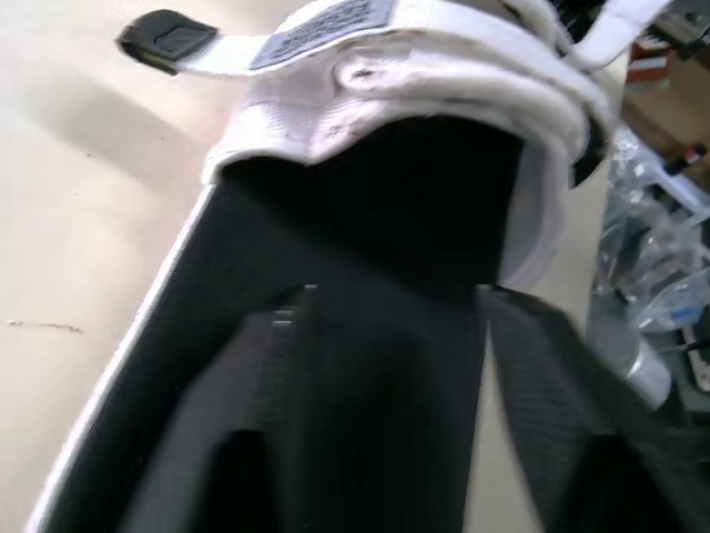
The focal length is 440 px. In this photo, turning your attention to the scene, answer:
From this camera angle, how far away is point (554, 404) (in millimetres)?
64

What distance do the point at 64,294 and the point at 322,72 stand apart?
0.256ft

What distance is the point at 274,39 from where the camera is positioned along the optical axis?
0.339 feet

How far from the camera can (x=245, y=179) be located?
0.097m

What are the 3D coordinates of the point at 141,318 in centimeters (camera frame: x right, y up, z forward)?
(-4.1, -1.0, 8.1)

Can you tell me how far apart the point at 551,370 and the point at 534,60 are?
6.5 centimetres

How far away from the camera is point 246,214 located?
0.092 metres

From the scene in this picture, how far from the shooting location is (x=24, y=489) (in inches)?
3.32

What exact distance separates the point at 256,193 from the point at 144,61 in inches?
1.99

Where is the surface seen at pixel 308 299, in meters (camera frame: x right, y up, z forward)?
(-0.010, -0.006, 0.084)

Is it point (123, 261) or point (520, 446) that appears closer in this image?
point (520, 446)

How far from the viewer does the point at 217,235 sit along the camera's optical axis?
8.7 centimetres

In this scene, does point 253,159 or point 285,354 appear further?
point 253,159

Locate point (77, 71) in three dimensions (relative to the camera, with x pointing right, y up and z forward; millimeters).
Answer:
(-88, 60, 134)

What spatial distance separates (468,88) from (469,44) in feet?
0.044

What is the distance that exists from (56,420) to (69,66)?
0.107 meters

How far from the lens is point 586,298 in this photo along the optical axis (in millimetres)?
177

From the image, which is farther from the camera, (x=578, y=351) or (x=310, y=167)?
(x=310, y=167)

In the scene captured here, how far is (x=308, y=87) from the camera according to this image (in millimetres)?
93

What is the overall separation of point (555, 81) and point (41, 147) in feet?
0.425

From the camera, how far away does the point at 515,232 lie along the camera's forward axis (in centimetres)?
11.0
